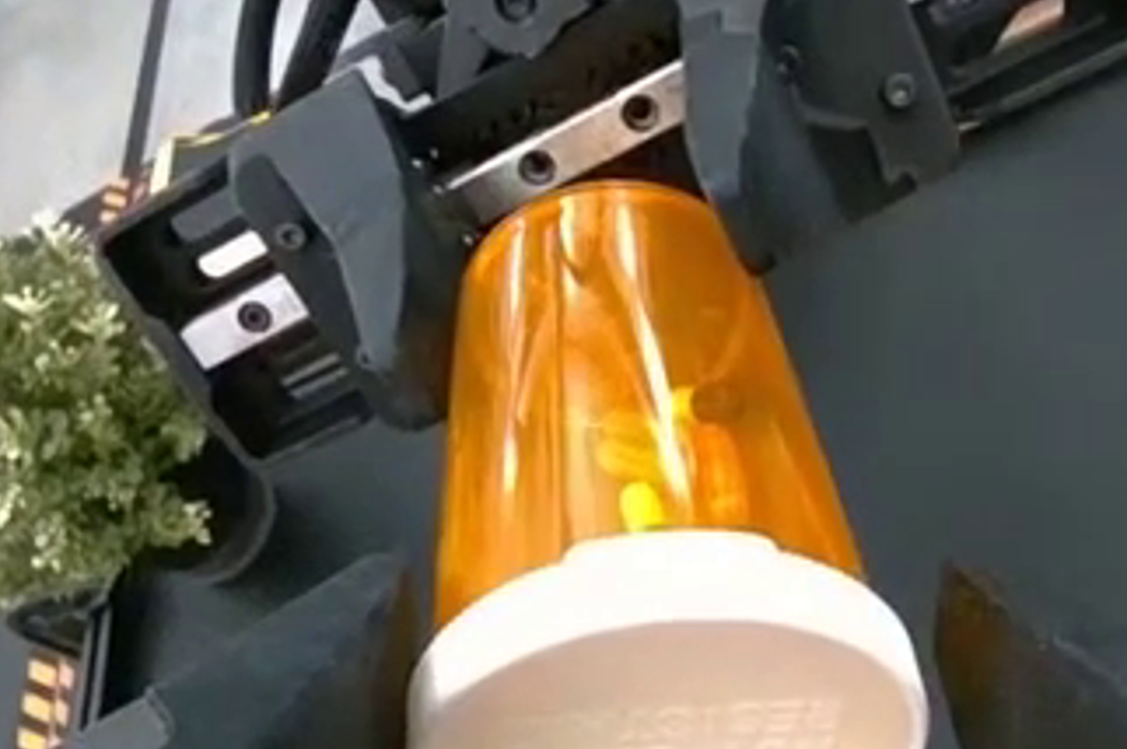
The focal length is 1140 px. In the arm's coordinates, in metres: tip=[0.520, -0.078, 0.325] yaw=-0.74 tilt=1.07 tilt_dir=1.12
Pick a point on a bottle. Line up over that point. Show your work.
Bottle: at (645, 540)
Going straight down, the gripper lands at: (675, 623)
Offset right in the image: about 0.007 m (measured in the arm's xy plane; from this camera angle, the point appears left of the landing spot)
Offset up in the image: about -0.003 m
Image right, in the arm's axes = (cos(yaw), sin(yaw)) = (cos(-0.74), sin(-0.74)) = (0.738, -0.674)
Image up, in the arm's axes = (-sin(yaw), cos(yaw)) = (0.674, 0.738)
Move = offset right * image right + offset up * image up = 0.007 * (0.738, -0.674) + (-0.003) * (0.674, 0.738) = (0.003, -0.007) m
Target = tip + move = (0.520, -0.078) + (0.003, -0.007) = (0.523, -0.085) m
Distance to move = sqrt(0.003^2 + (-0.007)^2) = 0.008 m
Lined up before the move (within 0.02 m)? 0.008 < 0.02, so yes
